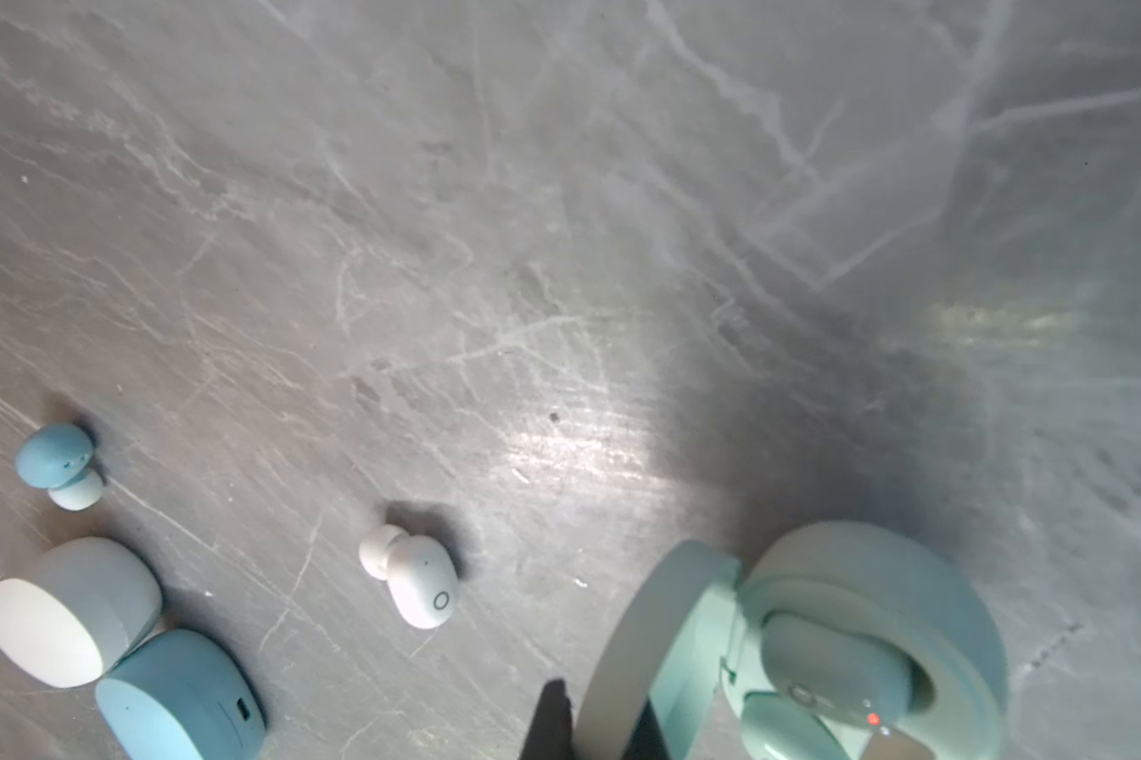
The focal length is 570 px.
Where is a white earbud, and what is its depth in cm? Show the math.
Pixel: (402, 558)
Endpoints: (379, 526), (449, 616)
Apparent size = √((449 - 379)² + (616 - 526)²) = 114 px
Physical size ≈ 2.7 cm
Depth = focal length × physical size / apparent size = 570 × 2.7 / 114 = 13.5 cm
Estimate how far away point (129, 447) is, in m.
0.169
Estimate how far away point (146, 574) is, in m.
0.189
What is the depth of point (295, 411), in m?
0.142
